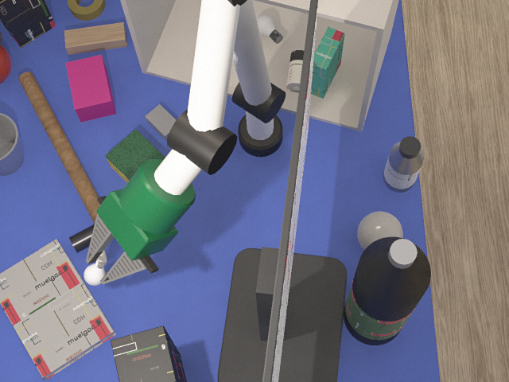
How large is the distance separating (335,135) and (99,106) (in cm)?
37.8

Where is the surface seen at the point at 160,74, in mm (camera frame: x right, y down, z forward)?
(-155, -192, 1362)

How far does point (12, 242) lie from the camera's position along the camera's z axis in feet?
4.162

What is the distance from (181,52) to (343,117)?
29.3 centimetres

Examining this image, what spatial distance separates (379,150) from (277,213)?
0.195m

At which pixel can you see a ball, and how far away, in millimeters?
(378, 228), 1192 millimeters

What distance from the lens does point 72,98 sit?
51.50 inches

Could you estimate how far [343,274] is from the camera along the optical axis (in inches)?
48.25

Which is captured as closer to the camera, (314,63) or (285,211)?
(285,211)

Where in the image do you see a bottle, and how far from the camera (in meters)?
[403,165], 1.199 meters

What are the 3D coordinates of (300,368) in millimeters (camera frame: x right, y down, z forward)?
(65, 253, 1176)

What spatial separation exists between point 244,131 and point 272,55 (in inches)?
6.35

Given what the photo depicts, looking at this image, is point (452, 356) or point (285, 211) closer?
point (285, 211)

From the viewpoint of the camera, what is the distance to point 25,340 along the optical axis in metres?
1.191

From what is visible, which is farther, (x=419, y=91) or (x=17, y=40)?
(x=419, y=91)

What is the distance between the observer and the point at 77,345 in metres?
1.186

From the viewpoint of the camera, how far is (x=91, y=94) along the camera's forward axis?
1.310 metres

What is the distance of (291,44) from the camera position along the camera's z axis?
54.19 inches

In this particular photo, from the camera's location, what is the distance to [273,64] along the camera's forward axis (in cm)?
136.3
